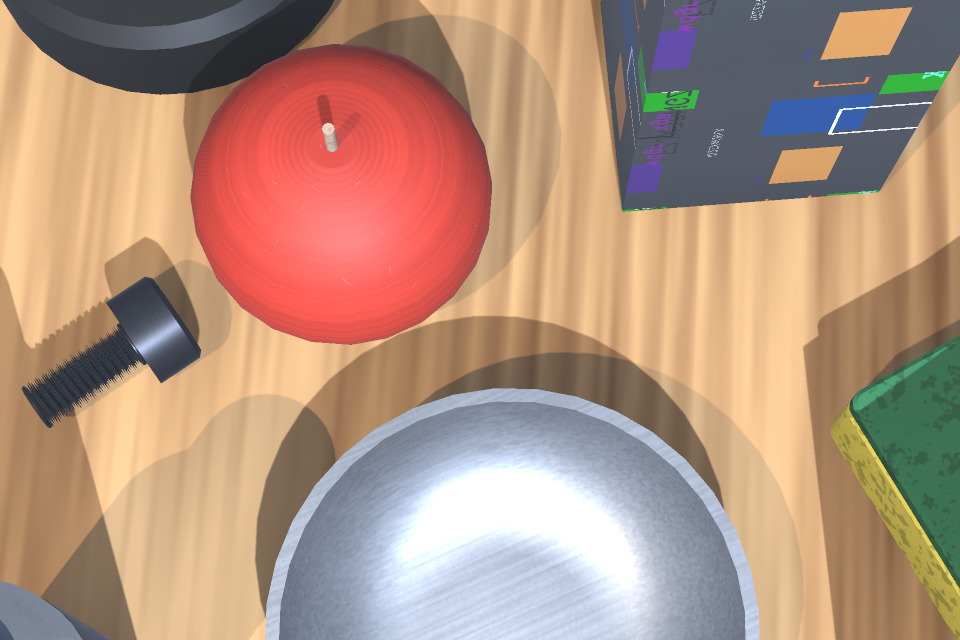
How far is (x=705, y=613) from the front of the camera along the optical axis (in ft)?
1.406

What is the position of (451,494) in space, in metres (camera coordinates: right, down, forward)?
(-0.007, 0.040, 0.443)

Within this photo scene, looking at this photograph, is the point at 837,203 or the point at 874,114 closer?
the point at 874,114

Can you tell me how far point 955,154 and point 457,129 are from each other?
0.433 feet

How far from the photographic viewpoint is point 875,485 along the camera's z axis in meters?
0.439

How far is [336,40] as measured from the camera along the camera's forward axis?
1.581 ft

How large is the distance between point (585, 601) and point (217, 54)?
154 mm

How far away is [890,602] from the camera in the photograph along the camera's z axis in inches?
17.47

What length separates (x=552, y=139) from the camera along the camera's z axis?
18.68 inches

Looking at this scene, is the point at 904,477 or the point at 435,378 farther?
the point at 435,378

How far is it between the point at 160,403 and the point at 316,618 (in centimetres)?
6.7

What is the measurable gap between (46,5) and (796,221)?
0.185 meters

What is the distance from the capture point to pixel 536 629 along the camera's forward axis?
0.438 meters

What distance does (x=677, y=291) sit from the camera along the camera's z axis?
46.4cm

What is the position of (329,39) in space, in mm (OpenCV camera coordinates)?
(-38, -70, 482)

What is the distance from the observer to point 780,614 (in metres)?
0.443

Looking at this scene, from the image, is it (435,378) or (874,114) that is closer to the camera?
(874,114)

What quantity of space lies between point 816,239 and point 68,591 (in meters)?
0.195

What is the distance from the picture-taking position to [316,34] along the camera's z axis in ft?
1.582

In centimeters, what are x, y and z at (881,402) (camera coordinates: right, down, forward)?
(8.8, 1.8, 42.4)
